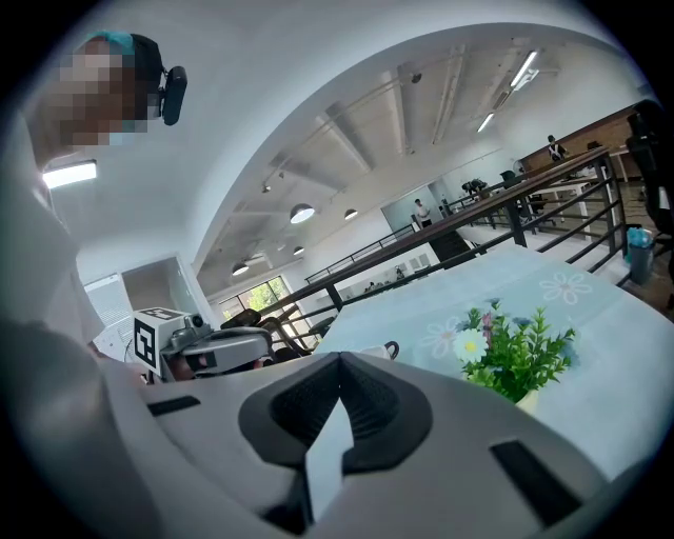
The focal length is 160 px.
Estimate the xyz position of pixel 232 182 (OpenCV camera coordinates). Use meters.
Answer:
(-1.052, -0.864, 1.273)

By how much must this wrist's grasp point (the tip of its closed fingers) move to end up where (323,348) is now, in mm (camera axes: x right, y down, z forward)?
(-62, 297, 559)

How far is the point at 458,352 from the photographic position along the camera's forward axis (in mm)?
139

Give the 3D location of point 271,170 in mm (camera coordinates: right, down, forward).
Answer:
(-1432, -2113, 2869)

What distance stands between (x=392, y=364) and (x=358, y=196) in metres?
6.133

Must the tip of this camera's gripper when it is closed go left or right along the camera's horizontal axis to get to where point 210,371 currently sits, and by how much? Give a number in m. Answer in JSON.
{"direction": "left", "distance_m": 0.139}

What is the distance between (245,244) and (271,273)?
137.6 centimetres

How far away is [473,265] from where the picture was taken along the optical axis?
0.617 m

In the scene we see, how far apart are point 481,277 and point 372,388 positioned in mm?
689

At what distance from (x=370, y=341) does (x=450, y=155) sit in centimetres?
690.4

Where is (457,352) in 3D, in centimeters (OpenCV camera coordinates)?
(12.9, 8.9, 14.0)

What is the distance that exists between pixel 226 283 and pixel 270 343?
5.736 metres

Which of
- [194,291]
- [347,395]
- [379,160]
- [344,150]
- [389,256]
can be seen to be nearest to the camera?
[347,395]

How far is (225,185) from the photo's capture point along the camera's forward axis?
132.3 centimetres

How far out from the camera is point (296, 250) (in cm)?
602.6

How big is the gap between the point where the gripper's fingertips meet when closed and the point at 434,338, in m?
0.411

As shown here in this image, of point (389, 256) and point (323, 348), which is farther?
point (389, 256)

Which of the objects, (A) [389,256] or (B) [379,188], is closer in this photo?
(A) [389,256]

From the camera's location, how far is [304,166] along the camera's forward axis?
3.588 meters

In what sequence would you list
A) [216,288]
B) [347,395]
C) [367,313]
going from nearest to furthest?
[347,395]
[367,313]
[216,288]

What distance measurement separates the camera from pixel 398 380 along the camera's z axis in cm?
6.2

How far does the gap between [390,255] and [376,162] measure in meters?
5.555

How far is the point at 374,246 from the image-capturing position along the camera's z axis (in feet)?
19.229

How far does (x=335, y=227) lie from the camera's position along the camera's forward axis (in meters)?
6.010

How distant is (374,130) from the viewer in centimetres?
340.0

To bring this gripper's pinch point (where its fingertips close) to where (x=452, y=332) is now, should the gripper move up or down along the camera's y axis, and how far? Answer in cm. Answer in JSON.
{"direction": "down", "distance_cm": 11.4}

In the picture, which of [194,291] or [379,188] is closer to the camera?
[194,291]
